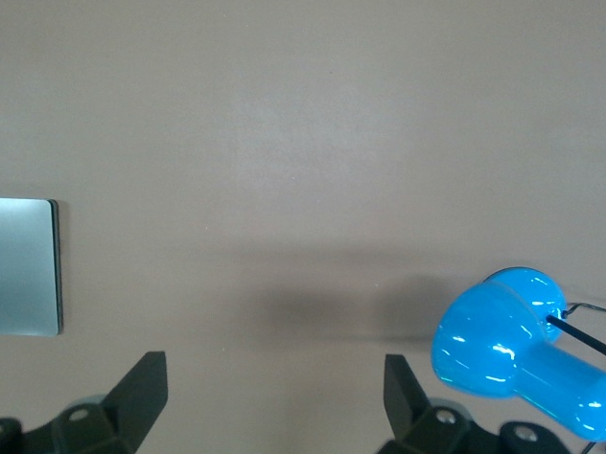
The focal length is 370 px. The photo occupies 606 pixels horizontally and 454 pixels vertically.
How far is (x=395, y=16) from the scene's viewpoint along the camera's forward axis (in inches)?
20.41

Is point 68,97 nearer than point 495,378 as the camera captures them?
No

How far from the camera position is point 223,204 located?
554mm

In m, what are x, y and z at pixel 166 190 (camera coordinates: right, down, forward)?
(-0.204, -0.055, 0.553)

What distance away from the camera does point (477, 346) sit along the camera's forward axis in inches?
12.97

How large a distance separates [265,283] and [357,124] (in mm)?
272

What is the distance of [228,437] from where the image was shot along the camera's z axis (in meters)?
0.596

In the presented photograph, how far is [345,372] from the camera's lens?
580mm

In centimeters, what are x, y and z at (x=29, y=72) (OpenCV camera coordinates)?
(-39.9, -22.6, 53.7)

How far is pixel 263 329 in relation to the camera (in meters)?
0.574

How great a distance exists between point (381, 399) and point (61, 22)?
0.739 meters

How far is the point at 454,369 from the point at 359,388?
27.3 cm

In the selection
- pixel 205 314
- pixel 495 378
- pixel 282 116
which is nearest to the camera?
pixel 495 378

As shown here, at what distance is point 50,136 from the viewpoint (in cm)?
54.7

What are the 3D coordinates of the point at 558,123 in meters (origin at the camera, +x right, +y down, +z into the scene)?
(0.370, -0.151, 0.530)

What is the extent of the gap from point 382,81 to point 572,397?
43.1cm

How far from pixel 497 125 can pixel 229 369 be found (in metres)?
0.545

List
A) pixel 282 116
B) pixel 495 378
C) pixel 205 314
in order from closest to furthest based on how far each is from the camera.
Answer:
1. pixel 495 378
2. pixel 282 116
3. pixel 205 314

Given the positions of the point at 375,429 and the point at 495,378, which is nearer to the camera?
the point at 495,378

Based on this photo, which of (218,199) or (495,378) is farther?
(218,199)

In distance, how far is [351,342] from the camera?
1.883 feet

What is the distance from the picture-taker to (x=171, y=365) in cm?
58.4

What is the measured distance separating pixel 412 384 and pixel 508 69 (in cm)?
55.1
